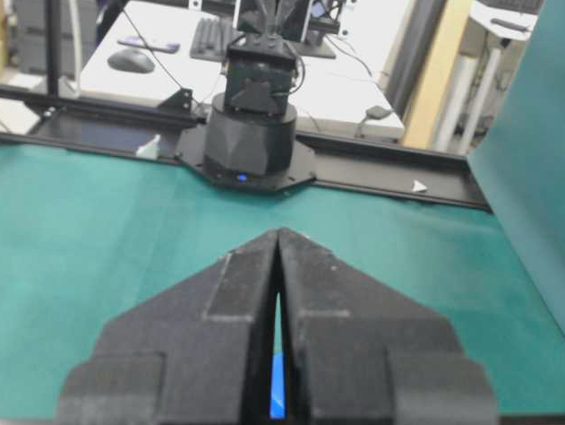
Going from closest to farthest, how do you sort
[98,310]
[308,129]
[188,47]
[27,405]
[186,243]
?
[27,405]
[98,310]
[186,243]
[308,129]
[188,47]

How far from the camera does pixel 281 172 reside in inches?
28.67

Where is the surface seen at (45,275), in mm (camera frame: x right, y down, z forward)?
(-214, 57, 523)

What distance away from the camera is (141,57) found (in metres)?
1.072

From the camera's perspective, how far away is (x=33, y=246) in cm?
55.6

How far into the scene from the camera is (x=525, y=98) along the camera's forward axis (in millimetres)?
677

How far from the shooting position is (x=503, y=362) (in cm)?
54.0

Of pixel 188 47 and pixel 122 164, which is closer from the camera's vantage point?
pixel 122 164

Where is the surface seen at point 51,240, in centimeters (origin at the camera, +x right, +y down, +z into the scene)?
(-22.6, 2.8, 56.8)

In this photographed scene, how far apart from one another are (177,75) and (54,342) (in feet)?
2.352

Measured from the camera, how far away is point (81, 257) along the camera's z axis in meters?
0.555

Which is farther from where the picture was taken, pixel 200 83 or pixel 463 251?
pixel 200 83

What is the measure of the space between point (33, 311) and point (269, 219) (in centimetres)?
28.2

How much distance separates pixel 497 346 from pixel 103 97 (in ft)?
2.318

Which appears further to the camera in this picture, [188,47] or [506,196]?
[188,47]

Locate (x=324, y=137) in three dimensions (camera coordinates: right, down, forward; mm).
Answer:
(61, -109, 848)

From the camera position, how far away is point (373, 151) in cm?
85.9

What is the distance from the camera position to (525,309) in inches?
24.27

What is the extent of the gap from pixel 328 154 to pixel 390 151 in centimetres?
9.6

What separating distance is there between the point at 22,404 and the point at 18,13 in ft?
7.982

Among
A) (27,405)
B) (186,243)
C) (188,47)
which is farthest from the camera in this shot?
(188,47)

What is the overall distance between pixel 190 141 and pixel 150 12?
0.801 m

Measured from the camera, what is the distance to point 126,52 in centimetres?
107.4
